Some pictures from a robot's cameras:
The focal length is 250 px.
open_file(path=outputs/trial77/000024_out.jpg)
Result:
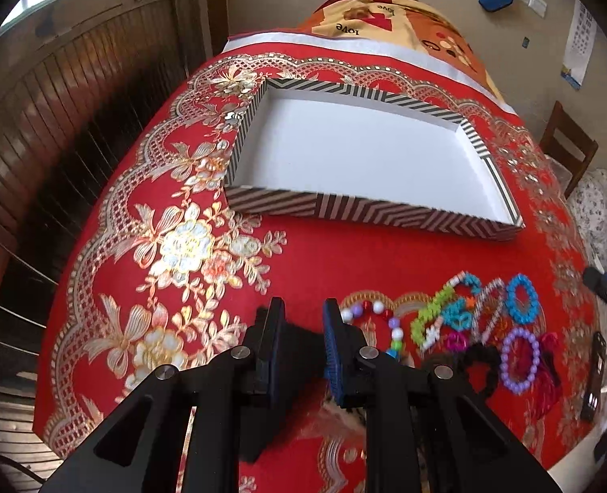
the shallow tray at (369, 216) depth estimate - 21 centimeters
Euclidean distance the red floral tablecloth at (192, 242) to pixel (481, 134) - 52 centimeters
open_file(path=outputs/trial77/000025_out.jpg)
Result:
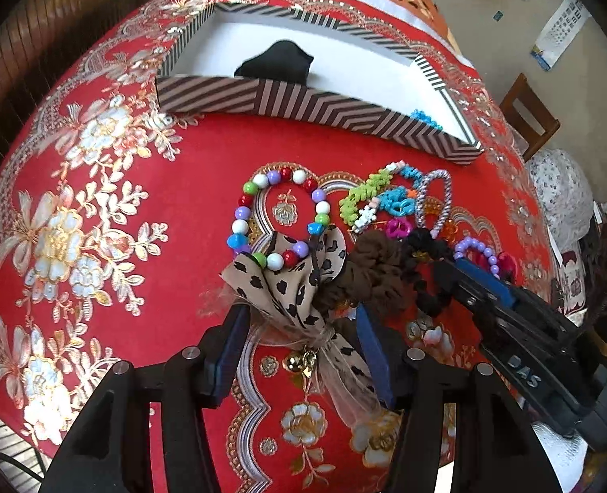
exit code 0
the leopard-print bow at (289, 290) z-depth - 12 centimeters
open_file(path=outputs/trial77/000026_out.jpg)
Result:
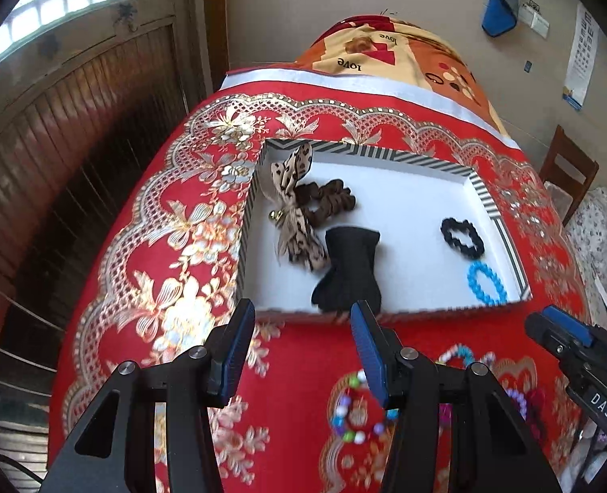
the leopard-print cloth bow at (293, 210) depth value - 26 centimeters
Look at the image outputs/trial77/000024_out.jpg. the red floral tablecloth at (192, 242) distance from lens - 21 centimeters
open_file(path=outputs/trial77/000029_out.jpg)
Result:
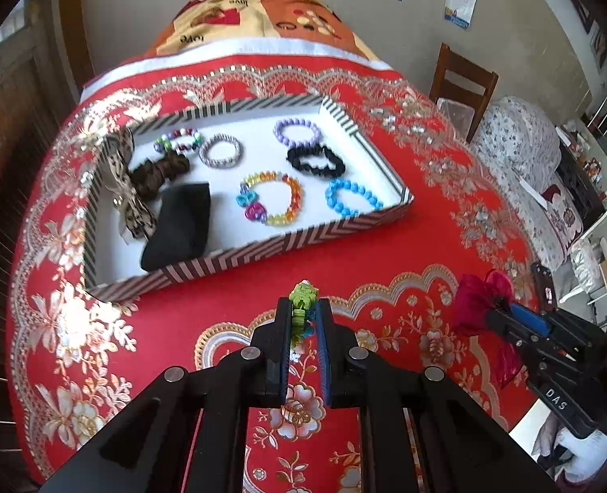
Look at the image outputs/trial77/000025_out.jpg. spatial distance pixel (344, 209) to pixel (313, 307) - 7 centimeters
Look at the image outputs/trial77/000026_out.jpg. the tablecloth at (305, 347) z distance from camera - 20 centimeters
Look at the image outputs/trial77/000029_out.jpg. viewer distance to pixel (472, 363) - 20 centimeters
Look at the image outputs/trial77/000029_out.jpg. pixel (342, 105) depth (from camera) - 39 centimeters
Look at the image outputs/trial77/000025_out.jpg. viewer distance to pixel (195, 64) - 18 centimeters
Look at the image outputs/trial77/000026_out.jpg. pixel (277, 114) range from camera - 38 centimeters
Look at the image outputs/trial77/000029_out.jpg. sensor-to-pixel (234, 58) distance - 35 centimeters
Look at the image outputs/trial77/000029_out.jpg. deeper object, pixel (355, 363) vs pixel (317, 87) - Pixel (317, 87)
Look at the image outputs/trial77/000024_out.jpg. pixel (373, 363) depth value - 7 centimeters
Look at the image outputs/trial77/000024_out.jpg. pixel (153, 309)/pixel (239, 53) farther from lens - Pixel (239, 53)
